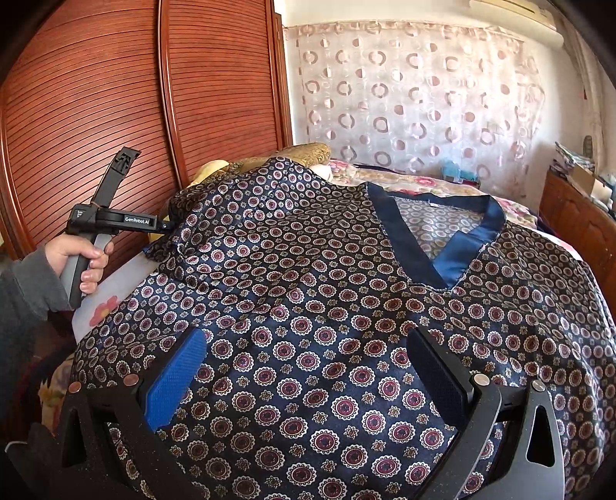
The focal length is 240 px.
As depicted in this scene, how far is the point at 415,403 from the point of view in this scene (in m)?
0.135

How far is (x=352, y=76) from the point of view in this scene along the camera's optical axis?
152.2 centimetres

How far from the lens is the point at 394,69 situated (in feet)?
4.404

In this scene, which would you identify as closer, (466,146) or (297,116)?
(466,146)

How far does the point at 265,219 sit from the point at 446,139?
6.031ft

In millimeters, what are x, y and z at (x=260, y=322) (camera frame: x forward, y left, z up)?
(216, 42, -56)

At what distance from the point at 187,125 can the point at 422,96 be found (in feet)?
5.491

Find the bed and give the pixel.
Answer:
(415, 180)

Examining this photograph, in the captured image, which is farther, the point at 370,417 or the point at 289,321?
the point at 289,321

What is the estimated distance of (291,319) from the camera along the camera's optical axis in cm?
21.9

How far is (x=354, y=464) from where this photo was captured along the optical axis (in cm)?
10.6

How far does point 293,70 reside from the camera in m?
1.661

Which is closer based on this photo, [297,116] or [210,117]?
[210,117]

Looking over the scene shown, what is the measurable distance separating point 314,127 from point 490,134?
152.1cm

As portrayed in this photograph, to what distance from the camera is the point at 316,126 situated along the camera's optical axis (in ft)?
6.278

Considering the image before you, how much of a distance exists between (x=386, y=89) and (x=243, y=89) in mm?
1217

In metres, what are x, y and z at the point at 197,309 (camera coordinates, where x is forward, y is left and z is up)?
(0.238, 0.116, -0.051)

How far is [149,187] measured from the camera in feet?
2.295
